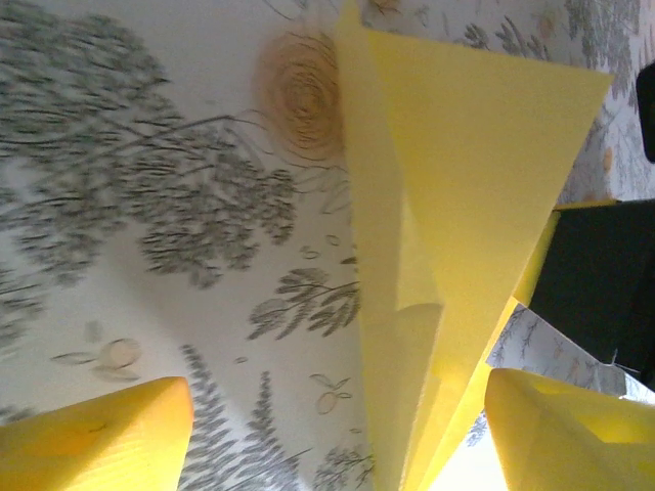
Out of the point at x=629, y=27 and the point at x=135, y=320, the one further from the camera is the point at x=629, y=27.
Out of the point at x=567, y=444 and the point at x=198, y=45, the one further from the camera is the point at x=198, y=45.
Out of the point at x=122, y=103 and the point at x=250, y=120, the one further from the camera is the point at x=250, y=120.
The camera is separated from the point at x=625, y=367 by 0.141 m.
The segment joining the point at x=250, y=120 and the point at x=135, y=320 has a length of 0.063 m.
